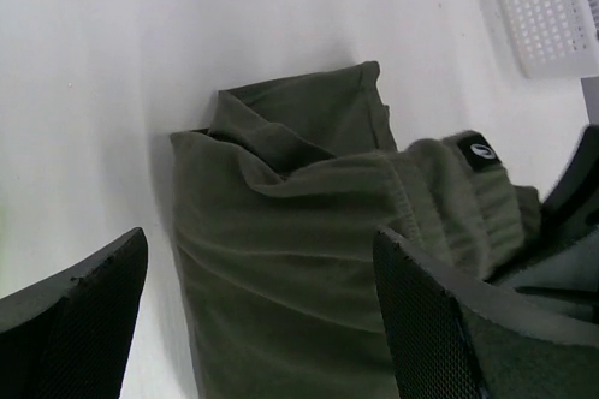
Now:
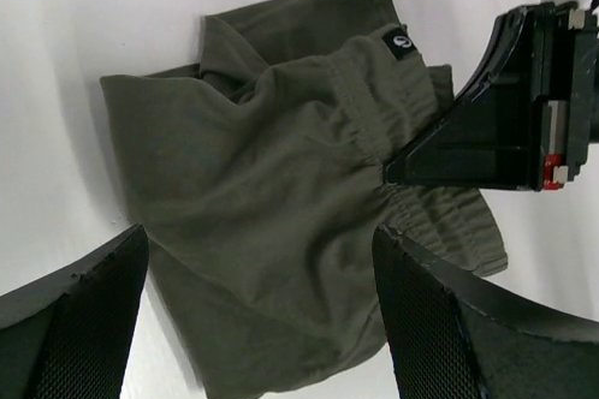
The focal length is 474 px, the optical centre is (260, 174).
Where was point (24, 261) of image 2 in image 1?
[82, 246]
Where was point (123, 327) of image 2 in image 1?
on the gripper
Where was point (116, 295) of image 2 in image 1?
on the gripper
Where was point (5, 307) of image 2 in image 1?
on the gripper
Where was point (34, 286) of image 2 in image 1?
on the gripper
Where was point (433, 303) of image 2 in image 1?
on the gripper
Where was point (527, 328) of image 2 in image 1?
on the gripper
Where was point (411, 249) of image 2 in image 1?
on the gripper
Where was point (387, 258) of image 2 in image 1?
on the gripper
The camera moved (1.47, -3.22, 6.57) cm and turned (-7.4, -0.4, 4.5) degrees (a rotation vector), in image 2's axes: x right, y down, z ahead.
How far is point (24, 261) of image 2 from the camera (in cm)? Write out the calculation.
In image 1: (82, 246)
Lens distortion: small
With the camera's turn undone = (82, 246) rotated by (7.4, 0.4, -4.5) degrees = (92, 198)
Shift in x = 92 - 24 = 68 px
Pixels from centre = 92 - 260 = -168 px
Depth = (focal length * move right - pixels from centre * move ahead) / shift = (474 * 1.47 - (-168) * 6.57) / 68 = (696.78 - (-1103.76)) / 68 = 1800.54 / 68 = 26.5 cm
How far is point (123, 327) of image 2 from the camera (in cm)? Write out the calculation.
In image 1: it moves with the camera, so can't triangulate
Estimated depth: about 12.3 cm
